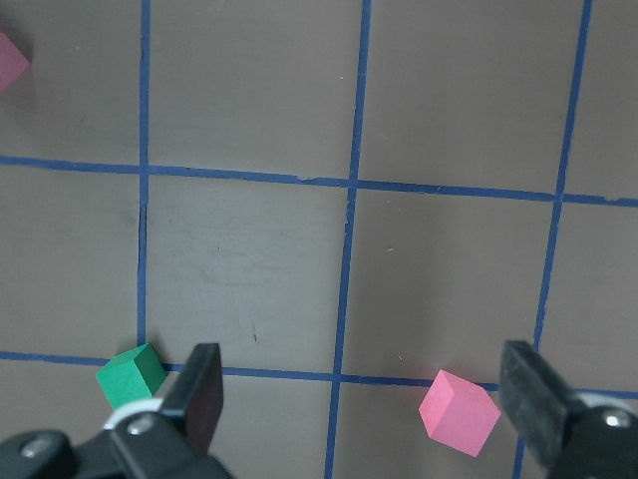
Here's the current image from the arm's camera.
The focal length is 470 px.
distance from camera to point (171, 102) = 51.7 centimeters
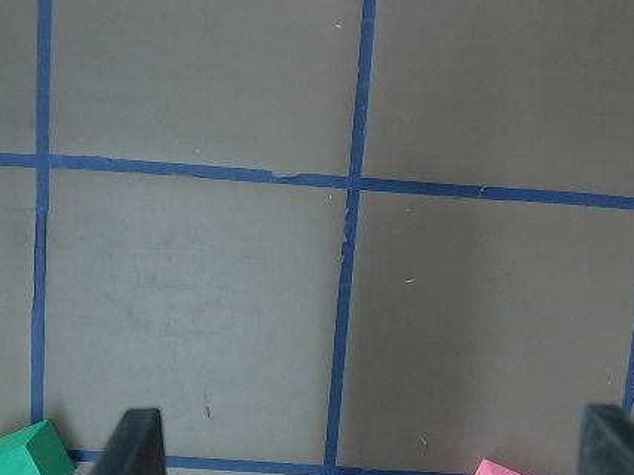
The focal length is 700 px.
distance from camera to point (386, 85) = 52.6 centimeters
